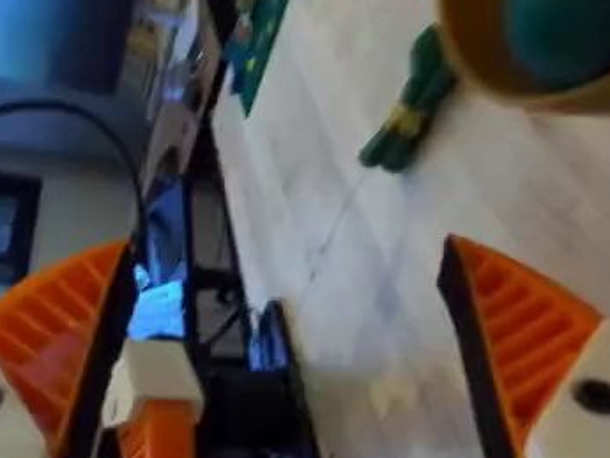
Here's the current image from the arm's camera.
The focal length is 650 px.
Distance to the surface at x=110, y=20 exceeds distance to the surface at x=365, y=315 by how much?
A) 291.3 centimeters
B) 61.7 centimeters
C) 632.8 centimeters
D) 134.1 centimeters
D
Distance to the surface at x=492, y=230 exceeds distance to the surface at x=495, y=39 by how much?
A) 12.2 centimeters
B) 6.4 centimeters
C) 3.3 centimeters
A
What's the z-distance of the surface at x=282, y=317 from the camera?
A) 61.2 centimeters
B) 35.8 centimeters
A
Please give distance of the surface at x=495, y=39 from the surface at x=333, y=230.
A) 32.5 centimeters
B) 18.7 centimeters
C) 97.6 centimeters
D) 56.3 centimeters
A
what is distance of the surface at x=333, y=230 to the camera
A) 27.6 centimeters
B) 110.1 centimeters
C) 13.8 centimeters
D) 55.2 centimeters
D
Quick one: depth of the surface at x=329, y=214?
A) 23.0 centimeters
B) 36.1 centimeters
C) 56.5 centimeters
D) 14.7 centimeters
C
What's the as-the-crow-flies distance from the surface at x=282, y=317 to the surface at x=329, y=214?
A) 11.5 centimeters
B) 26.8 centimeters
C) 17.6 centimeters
A
